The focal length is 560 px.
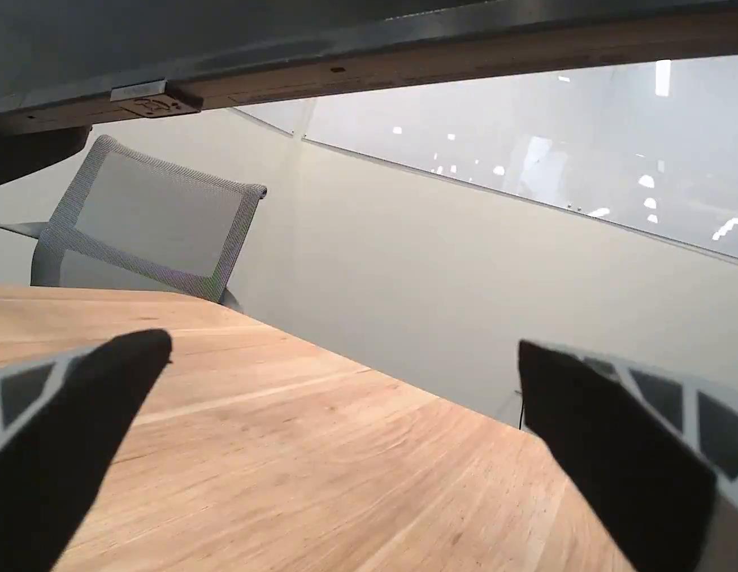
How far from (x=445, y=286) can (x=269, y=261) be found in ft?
2.28

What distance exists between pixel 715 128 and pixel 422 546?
130.9 centimetres

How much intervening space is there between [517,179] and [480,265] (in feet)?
0.87

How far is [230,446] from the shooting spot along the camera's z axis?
0.43 meters

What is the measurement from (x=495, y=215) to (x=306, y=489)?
4.168ft

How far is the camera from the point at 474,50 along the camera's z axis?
0.706ft

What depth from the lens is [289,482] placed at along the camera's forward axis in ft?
1.35

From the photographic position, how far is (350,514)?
396mm

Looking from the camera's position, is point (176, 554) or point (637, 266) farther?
point (637, 266)

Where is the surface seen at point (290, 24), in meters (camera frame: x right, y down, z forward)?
(-0.038, -0.127, 0.253)

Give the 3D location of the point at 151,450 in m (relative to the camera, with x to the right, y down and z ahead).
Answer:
(-0.151, 0.117, 0.383)

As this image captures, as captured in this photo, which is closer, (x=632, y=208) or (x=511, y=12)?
(x=511, y=12)

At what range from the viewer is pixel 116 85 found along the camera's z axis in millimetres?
297

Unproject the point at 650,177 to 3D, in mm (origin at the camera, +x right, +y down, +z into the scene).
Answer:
(705, -258, 1332)

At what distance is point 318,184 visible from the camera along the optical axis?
190.7 centimetres

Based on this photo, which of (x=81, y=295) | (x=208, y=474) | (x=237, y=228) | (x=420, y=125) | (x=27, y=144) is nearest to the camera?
(x=208, y=474)

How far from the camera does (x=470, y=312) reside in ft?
5.26

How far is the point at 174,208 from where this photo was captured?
4.220 ft

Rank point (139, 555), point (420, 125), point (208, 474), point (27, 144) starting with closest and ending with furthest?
point (139, 555)
point (208, 474)
point (27, 144)
point (420, 125)

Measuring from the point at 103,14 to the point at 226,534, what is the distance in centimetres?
33.6

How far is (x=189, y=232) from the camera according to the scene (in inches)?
49.98

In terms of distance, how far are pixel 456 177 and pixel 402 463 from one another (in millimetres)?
1221
